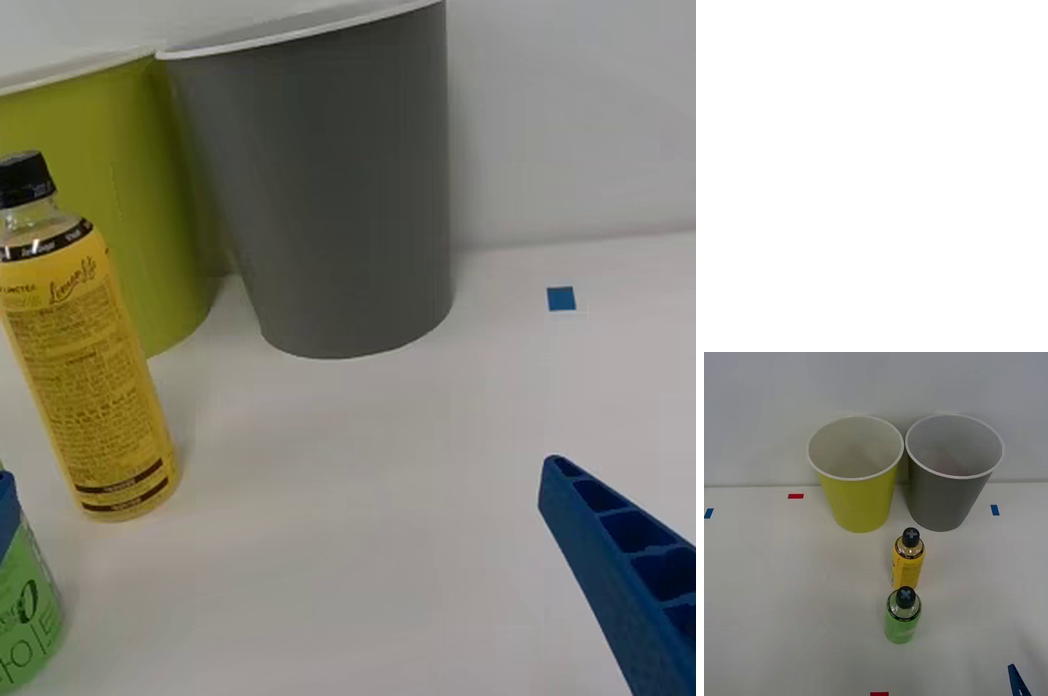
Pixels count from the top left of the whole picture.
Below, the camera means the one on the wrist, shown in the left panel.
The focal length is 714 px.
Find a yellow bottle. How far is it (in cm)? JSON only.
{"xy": [75, 368], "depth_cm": 36.1}
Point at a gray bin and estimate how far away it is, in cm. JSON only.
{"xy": [328, 190], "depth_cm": 45.5}
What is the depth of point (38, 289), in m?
0.343
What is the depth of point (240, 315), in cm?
62.0
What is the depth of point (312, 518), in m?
0.377
